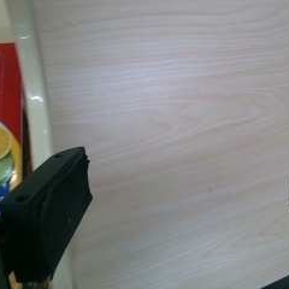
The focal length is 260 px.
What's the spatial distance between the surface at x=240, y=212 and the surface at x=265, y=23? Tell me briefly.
~0.258 m
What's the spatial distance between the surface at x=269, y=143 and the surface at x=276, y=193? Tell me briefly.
~0.070 m
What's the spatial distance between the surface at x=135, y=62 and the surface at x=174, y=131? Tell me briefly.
~0.092 m
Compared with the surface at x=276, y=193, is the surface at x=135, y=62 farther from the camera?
no
